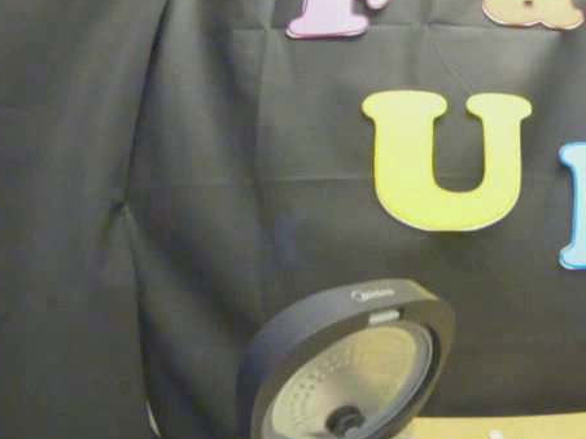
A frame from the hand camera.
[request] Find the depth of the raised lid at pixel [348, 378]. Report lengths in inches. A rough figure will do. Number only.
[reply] 16
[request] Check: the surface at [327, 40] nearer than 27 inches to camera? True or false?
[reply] False
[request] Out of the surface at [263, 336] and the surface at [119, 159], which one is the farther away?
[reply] surface at [119, 159]
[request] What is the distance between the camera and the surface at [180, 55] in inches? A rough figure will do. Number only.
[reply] 37
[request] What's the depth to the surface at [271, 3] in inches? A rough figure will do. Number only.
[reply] 37
